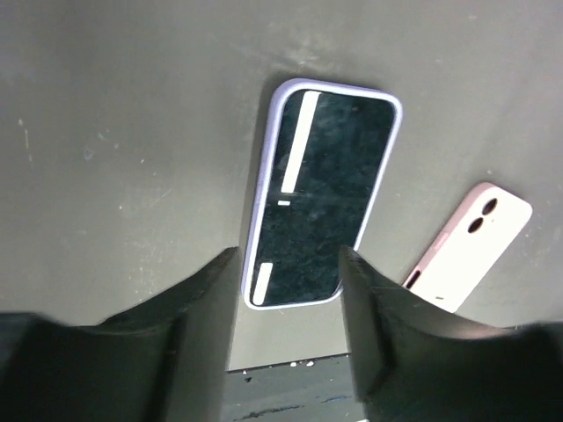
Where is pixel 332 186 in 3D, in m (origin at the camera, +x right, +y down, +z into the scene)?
(0.027, -0.015, 0.203)

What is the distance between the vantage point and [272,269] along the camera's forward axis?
220mm

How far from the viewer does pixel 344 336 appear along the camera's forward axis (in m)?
0.306

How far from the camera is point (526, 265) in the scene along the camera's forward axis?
0.354m

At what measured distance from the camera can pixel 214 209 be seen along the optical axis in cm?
19.8

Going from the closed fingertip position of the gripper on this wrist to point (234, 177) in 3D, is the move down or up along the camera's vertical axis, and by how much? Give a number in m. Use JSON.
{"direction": "up", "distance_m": 0.038}

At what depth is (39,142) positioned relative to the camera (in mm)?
151

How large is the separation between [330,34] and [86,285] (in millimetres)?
190

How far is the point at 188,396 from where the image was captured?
3.03 inches

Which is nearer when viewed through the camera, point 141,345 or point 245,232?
point 141,345

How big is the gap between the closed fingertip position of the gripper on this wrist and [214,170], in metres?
0.068

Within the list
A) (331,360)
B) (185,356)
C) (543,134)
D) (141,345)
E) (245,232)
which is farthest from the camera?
(331,360)

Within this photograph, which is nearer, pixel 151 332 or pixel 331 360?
pixel 151 332

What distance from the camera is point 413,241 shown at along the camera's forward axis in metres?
0.271

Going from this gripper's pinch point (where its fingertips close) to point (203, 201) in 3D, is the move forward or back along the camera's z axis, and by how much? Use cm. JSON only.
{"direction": "forward", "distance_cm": 4.4}

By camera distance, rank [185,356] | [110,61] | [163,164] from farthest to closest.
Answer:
[163,164]
[110,61]
[185,356]

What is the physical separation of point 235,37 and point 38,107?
90mm

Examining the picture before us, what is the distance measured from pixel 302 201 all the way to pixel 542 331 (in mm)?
170

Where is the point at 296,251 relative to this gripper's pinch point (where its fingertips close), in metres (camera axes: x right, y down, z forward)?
(0.005, 0.006, 0.070)

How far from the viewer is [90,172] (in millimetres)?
165

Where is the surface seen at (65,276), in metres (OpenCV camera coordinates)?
(-0.122, 0.036, 0.187)

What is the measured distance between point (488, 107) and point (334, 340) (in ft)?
0.722

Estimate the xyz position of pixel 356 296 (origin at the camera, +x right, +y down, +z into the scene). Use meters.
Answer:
(0.022, 0.026, 0.106)

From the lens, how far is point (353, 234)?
8.97 inches

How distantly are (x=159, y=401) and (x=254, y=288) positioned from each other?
0.518ft

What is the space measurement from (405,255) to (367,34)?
0.562ft

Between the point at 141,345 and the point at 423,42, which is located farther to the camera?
the point at 423,42
